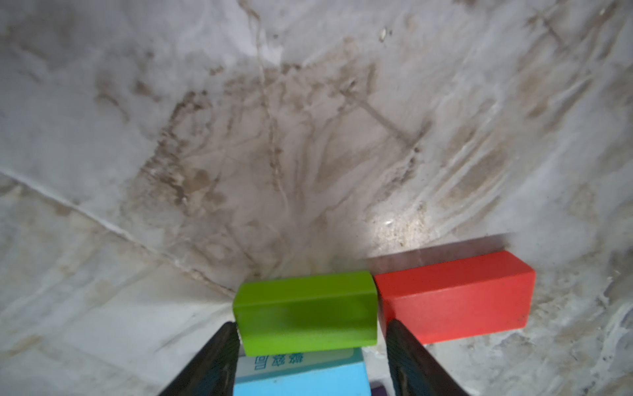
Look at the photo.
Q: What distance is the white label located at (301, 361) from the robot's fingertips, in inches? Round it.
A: Around 1 in
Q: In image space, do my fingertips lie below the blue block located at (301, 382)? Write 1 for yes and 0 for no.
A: 0
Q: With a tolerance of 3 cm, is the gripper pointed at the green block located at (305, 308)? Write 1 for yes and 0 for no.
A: 1
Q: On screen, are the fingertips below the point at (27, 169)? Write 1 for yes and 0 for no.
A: 1
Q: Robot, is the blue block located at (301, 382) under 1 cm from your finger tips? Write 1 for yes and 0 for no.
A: 0
